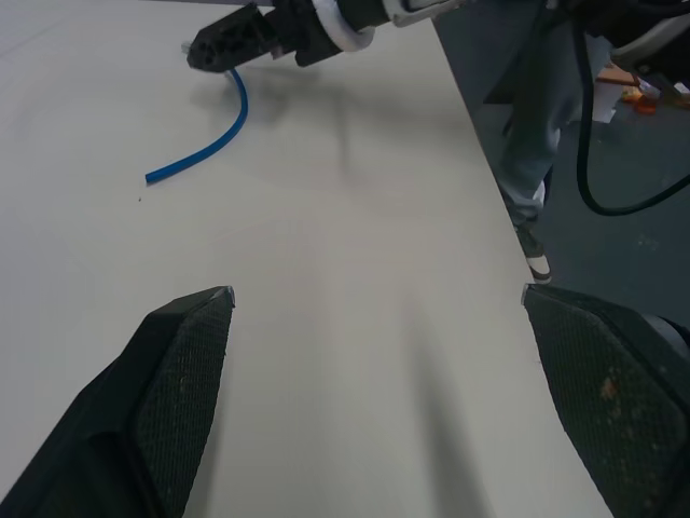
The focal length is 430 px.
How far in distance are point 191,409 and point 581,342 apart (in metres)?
0.071

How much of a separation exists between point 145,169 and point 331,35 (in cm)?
14.1

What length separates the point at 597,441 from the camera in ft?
0.237

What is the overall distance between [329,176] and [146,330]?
21.7 cm

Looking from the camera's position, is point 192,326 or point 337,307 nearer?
point 192,326

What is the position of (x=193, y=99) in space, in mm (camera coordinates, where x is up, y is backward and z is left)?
(121, -317, 114)

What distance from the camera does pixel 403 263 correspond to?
0.228 meters

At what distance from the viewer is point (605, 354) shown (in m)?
0.071

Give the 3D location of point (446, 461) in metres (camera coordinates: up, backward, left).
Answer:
(-0.075, -0.158, -0.038)

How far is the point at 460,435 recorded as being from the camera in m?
0.165

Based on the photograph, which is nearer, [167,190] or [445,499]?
[445,499]

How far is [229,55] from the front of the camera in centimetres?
27.9

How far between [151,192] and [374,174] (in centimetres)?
13.9

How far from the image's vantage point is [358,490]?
0.488 ft

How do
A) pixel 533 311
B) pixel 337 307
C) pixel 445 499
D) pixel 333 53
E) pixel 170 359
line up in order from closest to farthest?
pixel 170 359 → pixel 533 311 → pixel 445 499 → pixel 337 307 → pixel 333 53

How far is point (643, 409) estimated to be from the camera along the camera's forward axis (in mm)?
63

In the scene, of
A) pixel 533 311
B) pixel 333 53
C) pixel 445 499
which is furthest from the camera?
pixel 333 53

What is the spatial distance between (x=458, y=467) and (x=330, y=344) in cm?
7.0

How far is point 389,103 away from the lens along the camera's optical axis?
0.353m

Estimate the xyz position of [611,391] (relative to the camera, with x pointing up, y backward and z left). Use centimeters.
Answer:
(-2.2, -6.9, -4.4)

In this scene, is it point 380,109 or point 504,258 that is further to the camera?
point 380,109

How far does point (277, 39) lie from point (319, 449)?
0.797ft

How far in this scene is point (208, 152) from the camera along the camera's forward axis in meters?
0.273
